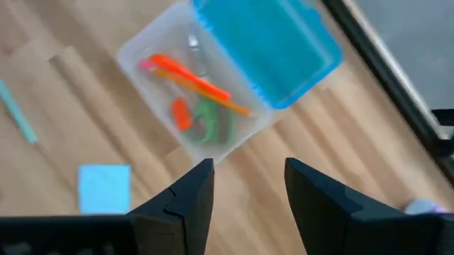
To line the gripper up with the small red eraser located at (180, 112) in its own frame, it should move 8.9 centimeters left and 4.9 centimeters down.
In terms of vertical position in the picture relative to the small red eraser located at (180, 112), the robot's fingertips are further down.
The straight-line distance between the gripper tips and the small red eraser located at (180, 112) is 27.0 centimeters.
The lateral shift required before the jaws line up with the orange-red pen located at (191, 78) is 7.0 centimeters left.
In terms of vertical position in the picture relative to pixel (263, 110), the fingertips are further down.
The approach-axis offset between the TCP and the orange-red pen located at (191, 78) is 25.9 centimeters.
